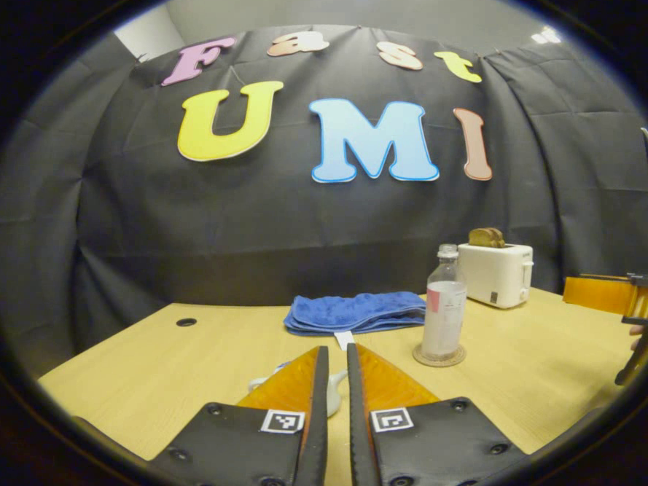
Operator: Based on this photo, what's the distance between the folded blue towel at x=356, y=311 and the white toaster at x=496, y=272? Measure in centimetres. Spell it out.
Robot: Thirty-six centimetres
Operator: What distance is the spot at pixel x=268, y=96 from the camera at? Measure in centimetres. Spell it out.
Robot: Fifty-nine centimetres
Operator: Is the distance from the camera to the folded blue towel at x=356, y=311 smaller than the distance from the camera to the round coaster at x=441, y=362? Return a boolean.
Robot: False
